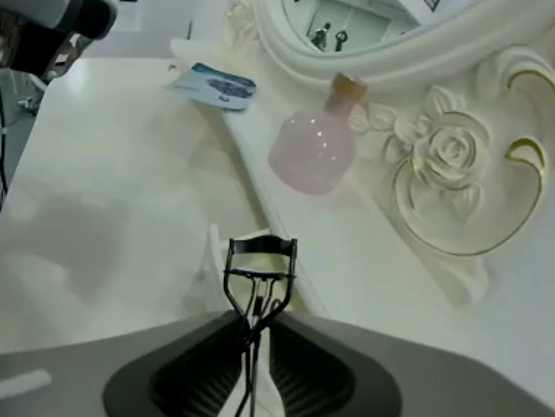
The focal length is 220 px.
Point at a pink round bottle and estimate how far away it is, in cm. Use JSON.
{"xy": [312, 151], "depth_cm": 18.7}
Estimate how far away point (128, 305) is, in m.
0.176
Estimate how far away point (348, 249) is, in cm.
17.9
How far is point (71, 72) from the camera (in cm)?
41.1
